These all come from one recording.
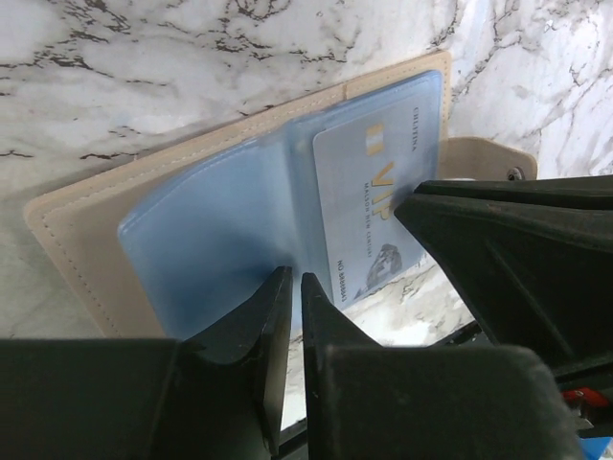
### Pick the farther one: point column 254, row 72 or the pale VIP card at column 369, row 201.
the pale VIP card at column 369, row 201

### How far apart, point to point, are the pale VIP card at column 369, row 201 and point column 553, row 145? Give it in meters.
approximately 0.187m

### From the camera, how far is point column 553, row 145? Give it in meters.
approximately 0.260m

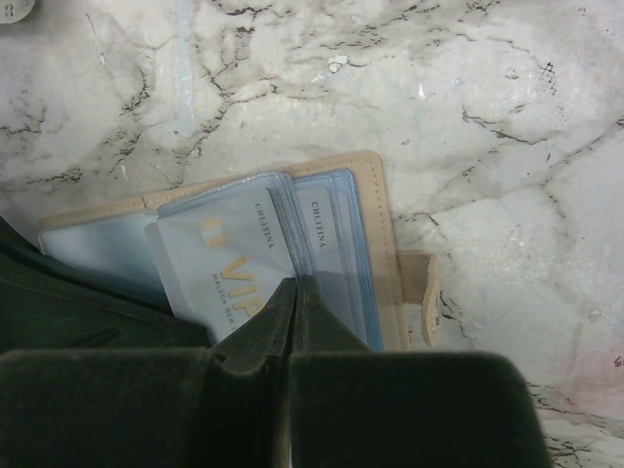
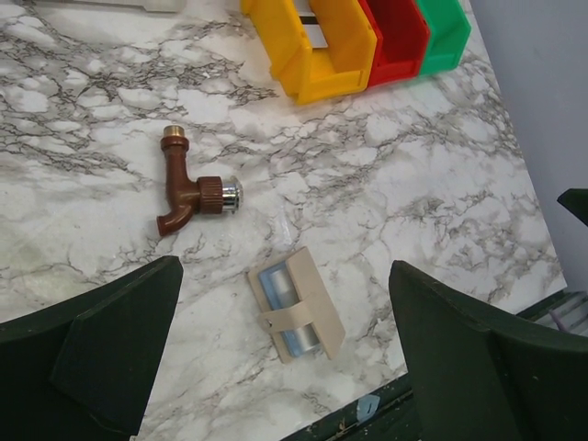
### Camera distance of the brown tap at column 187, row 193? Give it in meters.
approximately 0.337m

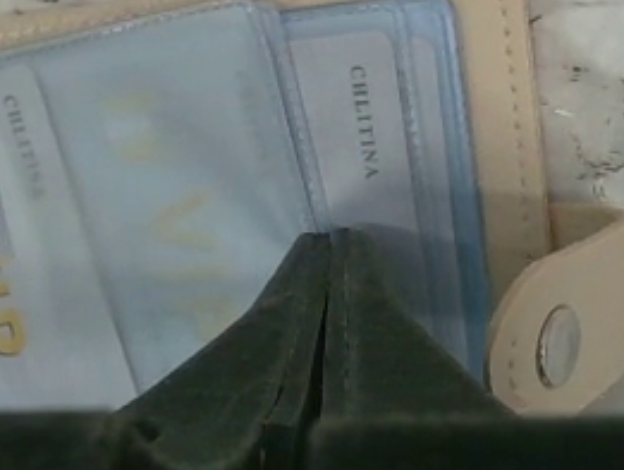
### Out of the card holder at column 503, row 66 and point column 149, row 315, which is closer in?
the card holder at column 503, row 66

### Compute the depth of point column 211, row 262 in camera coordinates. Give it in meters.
approximately 0.161m

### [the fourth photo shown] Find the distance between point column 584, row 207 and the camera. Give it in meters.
approximately 0.148m

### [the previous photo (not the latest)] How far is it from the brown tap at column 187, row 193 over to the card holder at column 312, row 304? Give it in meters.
approximately 0.158m

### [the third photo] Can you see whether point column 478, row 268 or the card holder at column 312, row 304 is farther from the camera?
point column 478, row 268

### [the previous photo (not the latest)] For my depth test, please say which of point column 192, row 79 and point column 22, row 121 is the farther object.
point column 192, row 79

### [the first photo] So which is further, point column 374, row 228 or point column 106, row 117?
point column 374, row 228

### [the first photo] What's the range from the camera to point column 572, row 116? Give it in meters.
approximately 0.257m

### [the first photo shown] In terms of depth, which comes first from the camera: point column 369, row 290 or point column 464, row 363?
point column 464, row 363

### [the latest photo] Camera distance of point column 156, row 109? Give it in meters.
approximately 0.153m

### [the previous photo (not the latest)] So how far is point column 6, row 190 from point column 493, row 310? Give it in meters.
approximately 0.354m

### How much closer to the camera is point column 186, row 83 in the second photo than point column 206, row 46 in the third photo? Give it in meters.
0.266m

